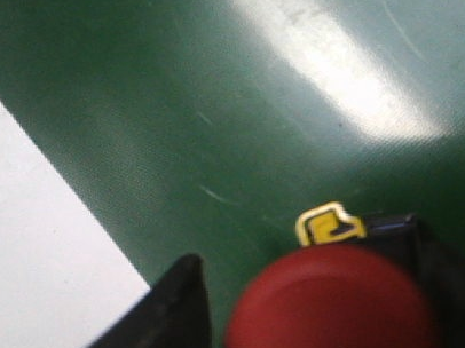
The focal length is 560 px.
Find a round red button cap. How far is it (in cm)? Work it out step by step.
Location: (332, 341)
Edge pixels: (226, 336), (438, 336)
Size in the image = 438 − 226 = 212 px
Actual size ≈ 3.7 cm
Distance from the camera = focal length × actual size ÷ size in the image = 560 × 3.7 ÷ 212 = 9.8 cm
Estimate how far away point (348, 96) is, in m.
0.173
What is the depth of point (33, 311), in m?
0.269
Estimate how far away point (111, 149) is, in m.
0.188
